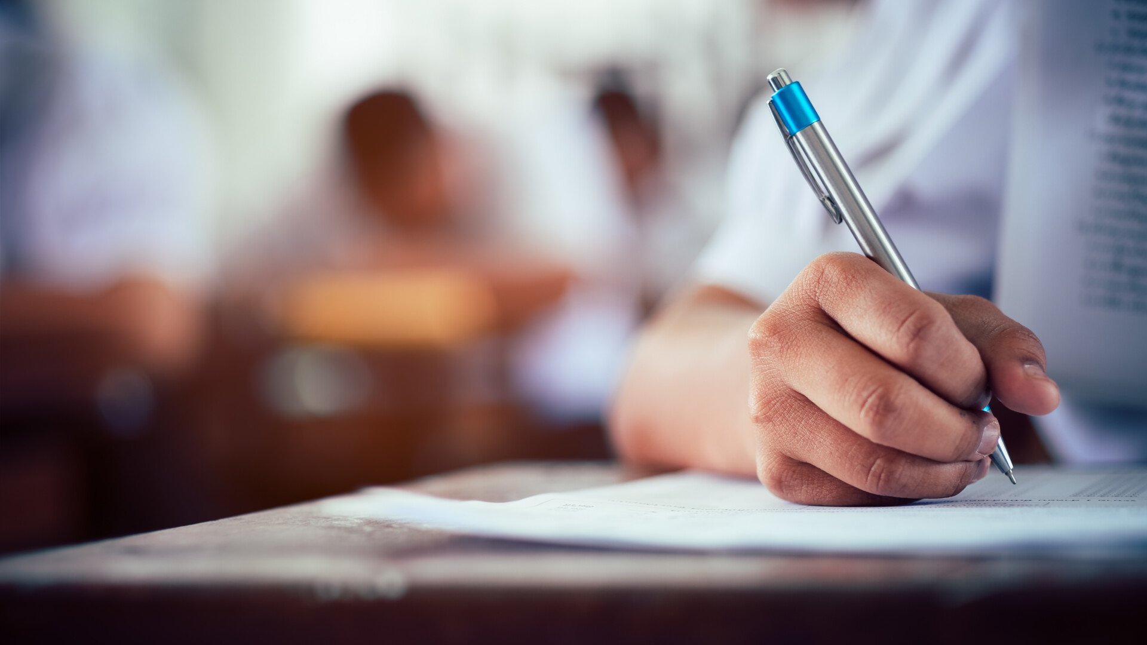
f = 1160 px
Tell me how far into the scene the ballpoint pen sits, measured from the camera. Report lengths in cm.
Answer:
~32.7 centimetres
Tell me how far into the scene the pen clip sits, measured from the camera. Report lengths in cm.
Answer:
~33.8 centimetres
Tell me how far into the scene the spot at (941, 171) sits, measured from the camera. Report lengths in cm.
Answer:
~48.9 centimetres
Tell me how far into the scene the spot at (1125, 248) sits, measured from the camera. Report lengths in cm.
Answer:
~41.8 centimetres
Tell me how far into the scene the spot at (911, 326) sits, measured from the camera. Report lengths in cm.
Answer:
~28.4 centimetres
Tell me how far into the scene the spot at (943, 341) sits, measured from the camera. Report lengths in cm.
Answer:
~28.4 centimetres
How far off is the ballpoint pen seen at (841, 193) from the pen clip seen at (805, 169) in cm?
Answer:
~1.6 centimetres
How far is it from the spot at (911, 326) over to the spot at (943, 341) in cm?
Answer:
~0.9 centimetres
